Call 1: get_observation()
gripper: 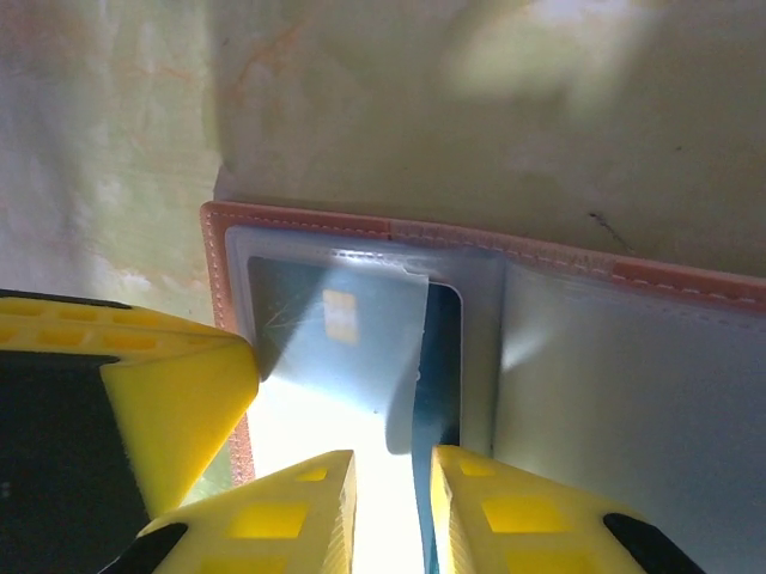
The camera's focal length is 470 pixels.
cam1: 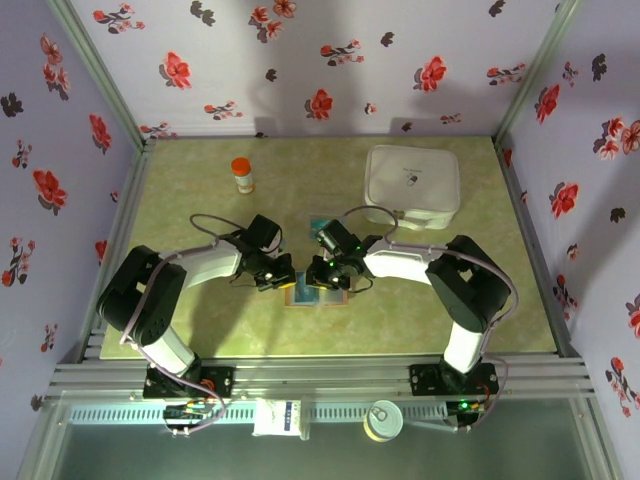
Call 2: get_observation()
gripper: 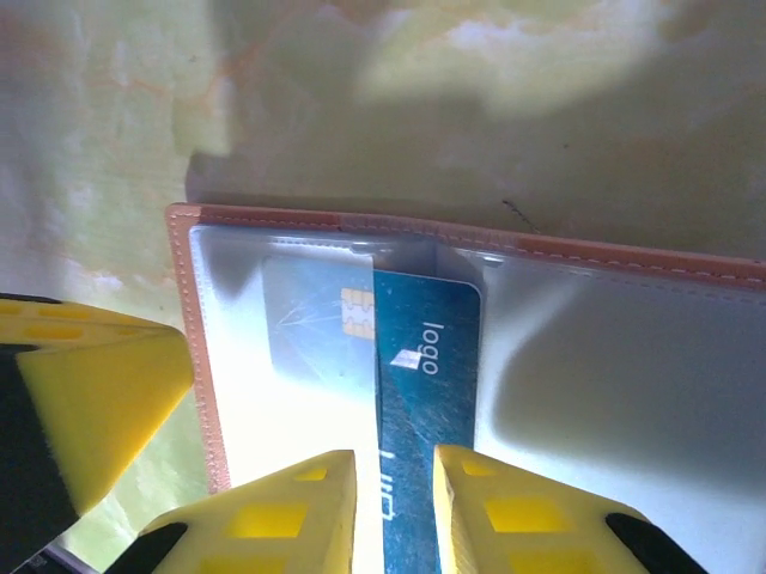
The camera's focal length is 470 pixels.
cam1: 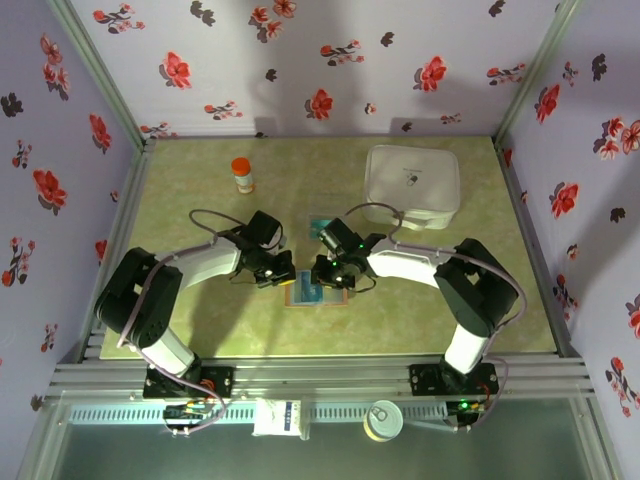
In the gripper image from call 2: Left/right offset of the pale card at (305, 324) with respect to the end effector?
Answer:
2.0 cm to the left.
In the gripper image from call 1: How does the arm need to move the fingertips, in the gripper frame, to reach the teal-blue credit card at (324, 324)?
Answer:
1.5 cm to the left, 2.2 cm up and 2.1 cm forward.
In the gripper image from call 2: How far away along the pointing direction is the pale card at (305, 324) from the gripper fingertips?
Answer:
~2.5 cm.
